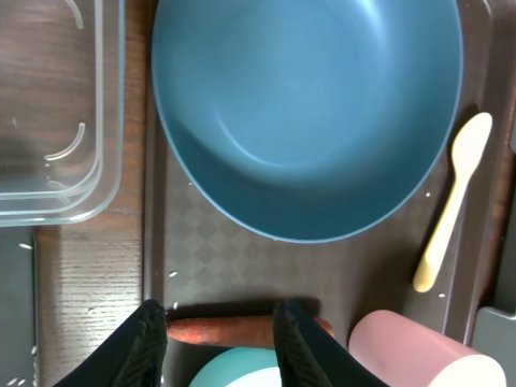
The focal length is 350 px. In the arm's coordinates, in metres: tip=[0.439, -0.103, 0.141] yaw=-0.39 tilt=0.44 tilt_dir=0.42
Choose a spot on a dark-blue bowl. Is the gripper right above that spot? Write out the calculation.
Dark-blue bowl: pixel (307, 86)
Spot straight below the gripper: (147, 214)
Offset right in the picture ≈ 0.113 m
Offset up in the picture ≈ 0.089 m
Picture right, in the arm's axes = (cos(yaw), sin(yaw)) = (cos(-0.39), sin(-0.39)) = (0.925, -0.380)
Picture up, in the arm's axes = (-sin(yaw), cos(yaw)) = (0.380, 0.925)
Move = offset right × picture right + offset up × picture up = 0.113 × (0.925, -0.380) + 0.089 × (0.380, 0.925) = (0.138, 0.039) m
Goal = tip + move = (0.439, -0.103) + (0.138, 0.039) = (0.577, -0.064) m
Length of the move = √(0.138² + 0.039²) = 0.143 m
Lined up (within 0.02 m)? 0.143 ≥ 0.02, so no
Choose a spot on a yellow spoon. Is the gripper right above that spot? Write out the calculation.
Yellow spoon: pixel (473, 135)
Spot straight below the gripper: (147, 214)
Offset right in the picture ≈ 0.269 m
Offset up in the picture ≈ 0.056 m
Picture right, in the arm's axes = (cos(yaw), sin(yaw)) = (cos(-0.39), sin(-0.39)) = (0.925, -0.380)
Picture up, in the arm's axes = (-sin(yaw), cos(yaw)) = (0.380, 0.925)
Move = offset right × picture right + offset up × picture up = 0.269 × (0.925, -0.380) + 0.056 × (0.380, 0.925) = (0.270, -0.050) m
Goal = tip + move = (0.439, -0.103) + (0.270, -0.050) = (0.709, -0.153) m
Length of the move = √(0.270² + (-0.050)²) = 0.275 m
Lined up (within 0.02 m)? 0.275 ≥ 0.02, so no
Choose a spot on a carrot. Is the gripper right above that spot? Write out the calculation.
Carrot: pixel (215, 331)
Spot straight below the gripper: (147, 214)
Offset right in the picture ≈ 0.043 m
Offset up in the picture ≈ -0.083 m
Picture right, in the arm's axes = (cos(yaw), sin(yaw)) = (cos(-0.39), sin(-0.39)) = (0.925, -0.380)
Picture up, in the arm's axes = (-sin(yaw), cos(yaw)) = (0.380, 0.925)
Move = offset right × picture right + offset up × picture up = 0.043 × (0.925, -0.380) + (-0.083) × (0.380, 0.925) = (0.008, -0.093) m
Goal = tip + move = (0.439, -0.103) + (0.008, -0.093) = (0.447, -0.196) m
Length of the move = √(0.008² + (-0.093)²) = 0.093 m
Lined up (within 0.02 m)? 0.093 ≥ 0.02, so no
